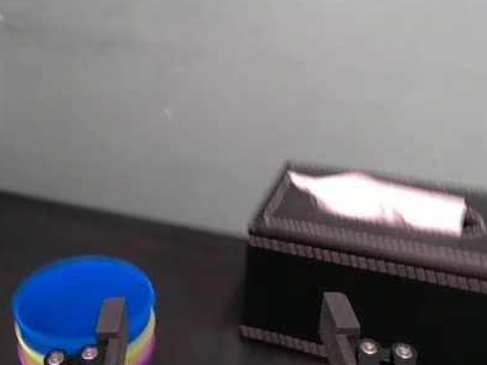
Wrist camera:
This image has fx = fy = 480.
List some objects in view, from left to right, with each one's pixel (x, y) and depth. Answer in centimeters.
blue plastic cup: [57, 307]; 24.8 cm
white tissue: [357, 195]; 33.9 cm

